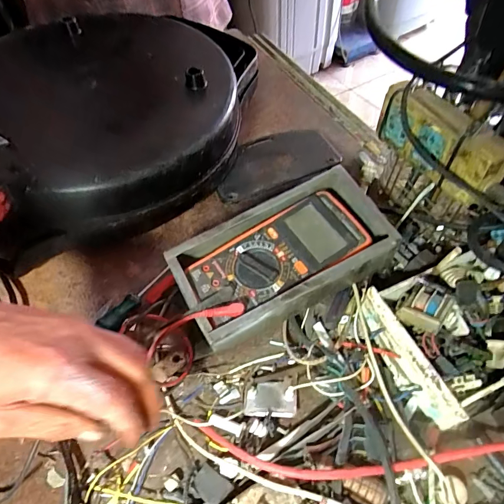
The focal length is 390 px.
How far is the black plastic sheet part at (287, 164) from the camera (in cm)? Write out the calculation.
Endpoints: (217, 193), (328, 141)
Real size ~ 15.8 cm
Size in the image = sqrt((328 - 217)**2 + (193 - 141)**2) = 123 px
Distance = focal length * real size / size in the image = 390 * 15.8 / 123 = 50.1 cm
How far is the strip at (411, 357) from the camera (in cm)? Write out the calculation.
Endpoints: (362, 299), (456, 427)
Real size ~ 14.1 cm
Size in the image = sqrt((456 - 362)**2 + (427 - 299)**2) = 159 px
Distance = focal length * real size / size in the image = 390 * 14.1 / 159 = 34.6 cm
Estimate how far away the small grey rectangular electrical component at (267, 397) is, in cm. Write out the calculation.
Endpoints: (245, 399), (297, 399)
Real size ~ 4.8 cm
Size in the image = 297 - 245 = 52 px
Distance = focal length * real size / size in the image = 390 * 4.8 / 52 = 36.0 cm
